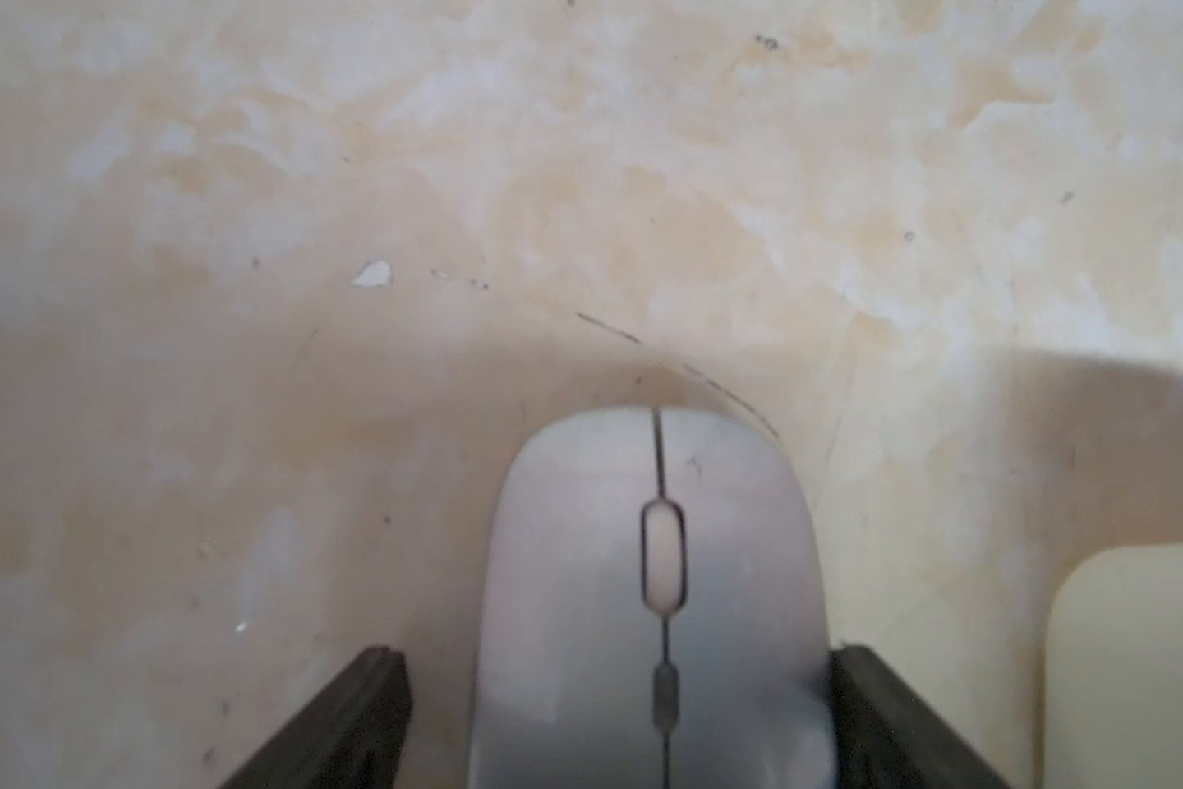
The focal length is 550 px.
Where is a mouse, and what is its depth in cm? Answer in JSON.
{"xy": [649, 741], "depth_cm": 7.8}
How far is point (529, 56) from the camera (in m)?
0.12
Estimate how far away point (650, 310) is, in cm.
11.4
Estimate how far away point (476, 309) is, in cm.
11.1
